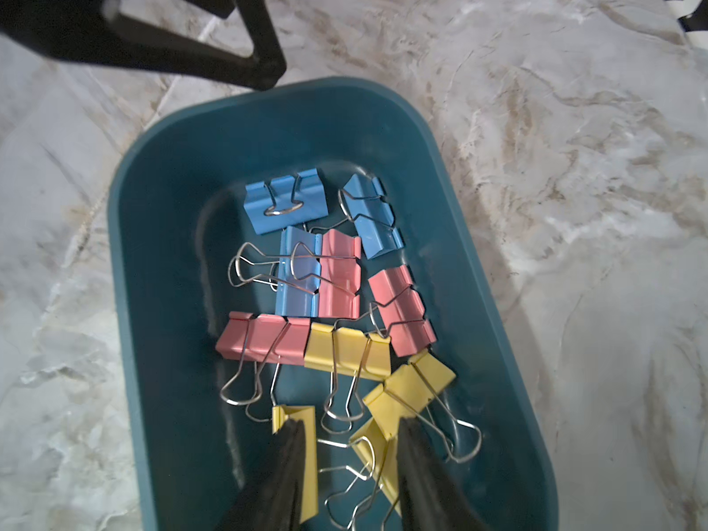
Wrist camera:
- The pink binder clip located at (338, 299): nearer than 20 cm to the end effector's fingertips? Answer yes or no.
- yes
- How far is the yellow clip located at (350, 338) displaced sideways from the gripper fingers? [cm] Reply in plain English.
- Probably 0.2 cm to the left.
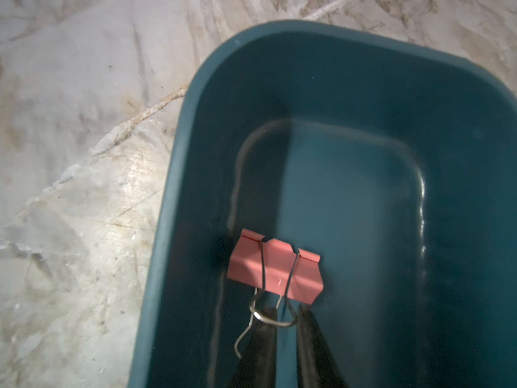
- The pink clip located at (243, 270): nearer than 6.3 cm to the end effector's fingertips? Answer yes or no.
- yes
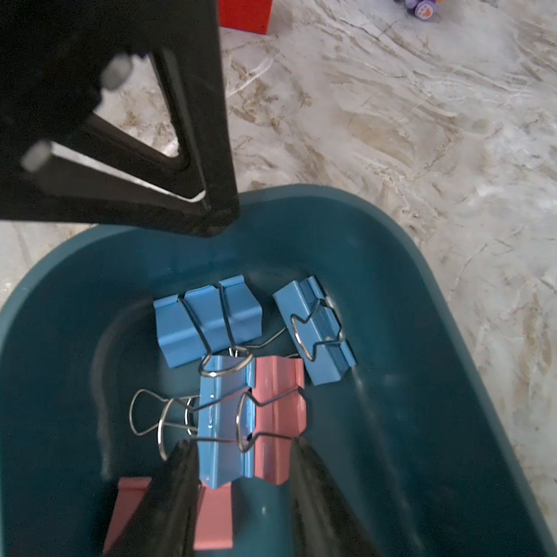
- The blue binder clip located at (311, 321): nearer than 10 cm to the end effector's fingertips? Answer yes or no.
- yes
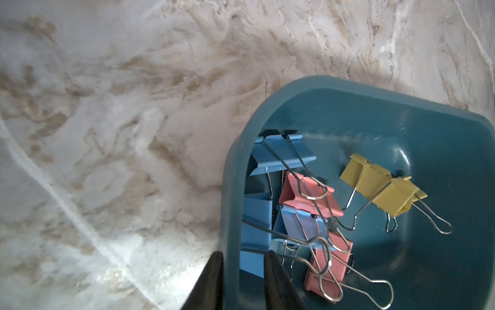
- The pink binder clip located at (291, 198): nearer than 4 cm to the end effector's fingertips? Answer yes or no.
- no
